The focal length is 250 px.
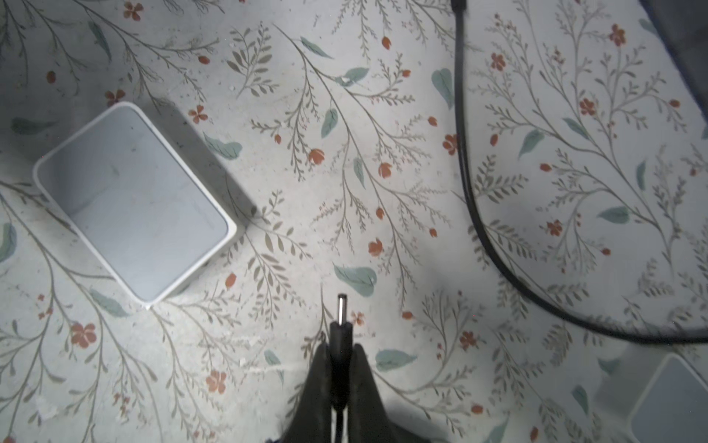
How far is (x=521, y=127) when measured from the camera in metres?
0.209

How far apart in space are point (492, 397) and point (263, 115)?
0.262 metres

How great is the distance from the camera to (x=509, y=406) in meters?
0.189

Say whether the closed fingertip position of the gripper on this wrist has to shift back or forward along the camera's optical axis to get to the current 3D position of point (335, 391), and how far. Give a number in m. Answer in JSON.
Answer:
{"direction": "back", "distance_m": 0.022}

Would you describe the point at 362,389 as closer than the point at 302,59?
Yes

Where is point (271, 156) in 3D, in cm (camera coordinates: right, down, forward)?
(-5.0, -4.1, 18.2)

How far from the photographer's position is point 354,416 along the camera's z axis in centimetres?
6.4

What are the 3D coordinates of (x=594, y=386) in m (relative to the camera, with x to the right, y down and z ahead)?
(0.203, 0.127, 0.199)

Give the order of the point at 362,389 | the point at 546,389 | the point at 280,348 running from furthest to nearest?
1. the point at 546,389
2. the point at 280,348
3. the point at 362,389

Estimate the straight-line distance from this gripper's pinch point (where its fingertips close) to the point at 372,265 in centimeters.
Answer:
9.5

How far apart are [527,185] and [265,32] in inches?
9.33

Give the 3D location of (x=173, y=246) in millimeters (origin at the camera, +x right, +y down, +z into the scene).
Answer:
(-101, 17, 151)

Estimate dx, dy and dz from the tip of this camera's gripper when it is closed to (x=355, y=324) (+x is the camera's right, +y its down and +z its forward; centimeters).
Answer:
(1.1, 2.3, 8.6)

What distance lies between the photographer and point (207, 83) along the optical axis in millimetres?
180

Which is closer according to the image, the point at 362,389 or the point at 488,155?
the point at 362,389

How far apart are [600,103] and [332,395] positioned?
31.1 cm

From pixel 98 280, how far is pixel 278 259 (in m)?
0.117

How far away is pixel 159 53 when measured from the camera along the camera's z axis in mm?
178

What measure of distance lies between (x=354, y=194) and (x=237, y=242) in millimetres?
89

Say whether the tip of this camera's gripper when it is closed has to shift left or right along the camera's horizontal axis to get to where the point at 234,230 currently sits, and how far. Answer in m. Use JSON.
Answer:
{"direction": "left", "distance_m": 0.065}

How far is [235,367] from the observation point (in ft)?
0.554

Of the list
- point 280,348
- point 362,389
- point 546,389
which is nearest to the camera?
point 362,389

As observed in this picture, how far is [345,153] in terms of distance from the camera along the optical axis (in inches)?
7.44

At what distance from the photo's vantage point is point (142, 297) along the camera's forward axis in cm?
14.7

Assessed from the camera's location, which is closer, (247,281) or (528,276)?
(247,281)

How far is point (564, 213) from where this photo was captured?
0.208 m

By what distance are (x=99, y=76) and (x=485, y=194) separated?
29.5cm
